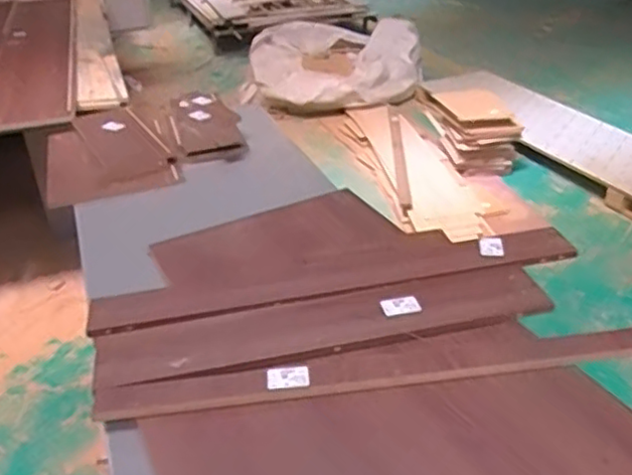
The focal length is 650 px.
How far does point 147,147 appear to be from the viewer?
1750mm

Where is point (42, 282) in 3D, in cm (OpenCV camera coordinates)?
(-113.5, 18.6, 271.5)

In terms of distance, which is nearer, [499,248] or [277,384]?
[277,384]

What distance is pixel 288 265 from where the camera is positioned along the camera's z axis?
1.204 m

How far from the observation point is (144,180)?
62.78 inches

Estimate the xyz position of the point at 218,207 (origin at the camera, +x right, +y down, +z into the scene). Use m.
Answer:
(-0.244, -0.075, 1.644)

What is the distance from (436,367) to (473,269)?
0.269 meters

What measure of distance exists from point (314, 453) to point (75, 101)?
6.523 feet

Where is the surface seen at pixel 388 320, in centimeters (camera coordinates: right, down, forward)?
(11.8, 13.4, 105.7)

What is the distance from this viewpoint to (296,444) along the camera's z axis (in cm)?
91.1

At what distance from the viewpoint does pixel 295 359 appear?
0.998m

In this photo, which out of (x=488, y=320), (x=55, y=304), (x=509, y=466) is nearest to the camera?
(x=509, y=466)

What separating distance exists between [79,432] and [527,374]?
1.585 metres

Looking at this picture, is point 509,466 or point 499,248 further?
point 499,248

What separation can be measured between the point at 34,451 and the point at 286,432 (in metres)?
1.439

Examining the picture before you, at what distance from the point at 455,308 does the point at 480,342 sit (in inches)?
3.38

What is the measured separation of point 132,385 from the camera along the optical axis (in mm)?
969

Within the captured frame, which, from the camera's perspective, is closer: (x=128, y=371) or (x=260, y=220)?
(x=128, y=371)

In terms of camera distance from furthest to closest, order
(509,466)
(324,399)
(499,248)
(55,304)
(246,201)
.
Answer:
1. (55,304)
2. (246,201)
3. (499,248)
4. (324,399)
5. (509,466)

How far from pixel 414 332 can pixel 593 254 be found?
1.757 m

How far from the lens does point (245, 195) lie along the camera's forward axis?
64.96 inches

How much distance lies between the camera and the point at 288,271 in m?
1.193

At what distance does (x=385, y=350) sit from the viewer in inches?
39.21
